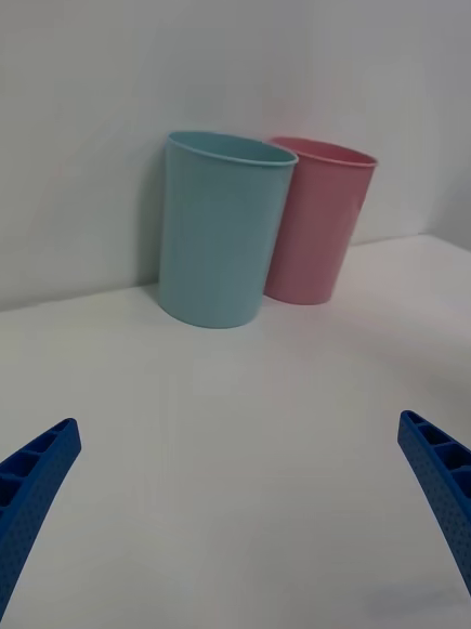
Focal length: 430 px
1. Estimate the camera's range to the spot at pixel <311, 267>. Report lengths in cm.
It's 64.3 cm away.
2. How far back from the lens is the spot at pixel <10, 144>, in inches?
Around 18.0 in.
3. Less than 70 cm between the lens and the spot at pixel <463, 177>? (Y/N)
N
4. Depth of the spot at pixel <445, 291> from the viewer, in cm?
The spot at pixel <445, 291> sits about 81.7 cm away.
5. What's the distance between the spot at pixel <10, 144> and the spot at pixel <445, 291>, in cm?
Roughly 75.7 cm.
